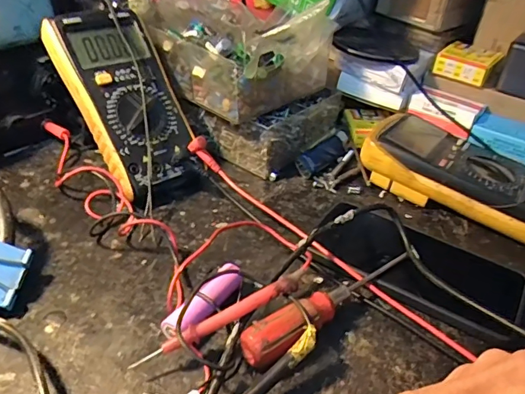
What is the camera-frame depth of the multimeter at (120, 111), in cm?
40.1
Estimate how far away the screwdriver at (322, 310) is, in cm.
31.0
